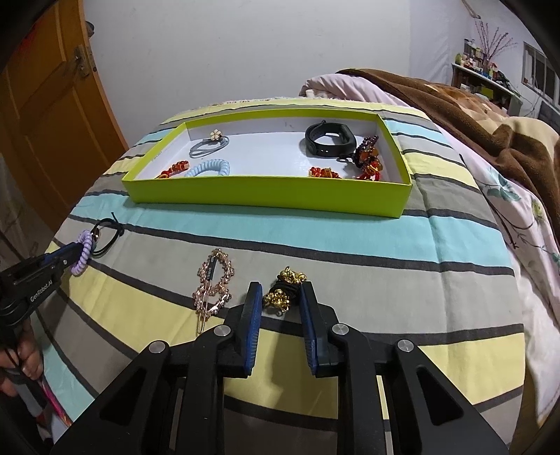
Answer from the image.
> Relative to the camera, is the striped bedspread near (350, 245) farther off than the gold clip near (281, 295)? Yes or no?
yes
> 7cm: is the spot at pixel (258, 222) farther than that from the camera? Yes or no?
yes
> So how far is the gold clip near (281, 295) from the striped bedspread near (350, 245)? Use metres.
around 0.060m
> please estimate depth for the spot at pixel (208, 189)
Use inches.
around 6.7in
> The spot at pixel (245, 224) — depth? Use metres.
around 0.167m
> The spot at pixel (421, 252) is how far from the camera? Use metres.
around 0.131m
